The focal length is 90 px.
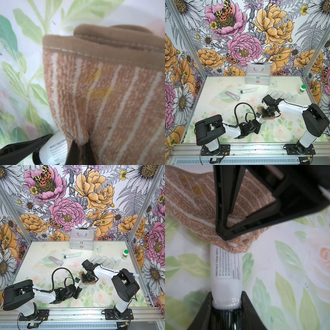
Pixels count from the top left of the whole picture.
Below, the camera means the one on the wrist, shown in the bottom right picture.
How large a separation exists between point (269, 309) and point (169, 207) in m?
0.148

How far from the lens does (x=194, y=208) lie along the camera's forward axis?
0.287 ft

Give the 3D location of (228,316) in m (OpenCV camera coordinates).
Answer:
(-0.016, 0.053, 0.076)

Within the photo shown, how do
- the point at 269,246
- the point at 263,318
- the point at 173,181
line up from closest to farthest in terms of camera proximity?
the point at 173,181 → the point at 263,318 → the point at 269,246

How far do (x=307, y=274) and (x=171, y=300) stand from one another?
0.554ft

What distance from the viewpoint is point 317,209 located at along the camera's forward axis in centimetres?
5.1

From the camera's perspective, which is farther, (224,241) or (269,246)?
(269,246)

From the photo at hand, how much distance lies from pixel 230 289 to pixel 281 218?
6.8 centimetres

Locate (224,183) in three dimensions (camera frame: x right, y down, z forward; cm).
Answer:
(-1.5, -4.0, 6.0)

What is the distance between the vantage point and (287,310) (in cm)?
12.0

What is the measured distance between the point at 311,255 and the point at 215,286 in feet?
0.493

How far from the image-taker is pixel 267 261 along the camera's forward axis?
13.3 centimetres

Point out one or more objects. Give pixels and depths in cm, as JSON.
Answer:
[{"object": "cloth", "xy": [189, 200], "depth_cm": 8.6}, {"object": "tube", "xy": [226, 268], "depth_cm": 9.2}]

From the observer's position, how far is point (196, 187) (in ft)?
0.329

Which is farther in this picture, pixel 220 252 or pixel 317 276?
pixel 317 276

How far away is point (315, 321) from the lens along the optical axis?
130mm

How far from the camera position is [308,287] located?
0.143m

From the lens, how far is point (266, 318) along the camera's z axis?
10.7 cm
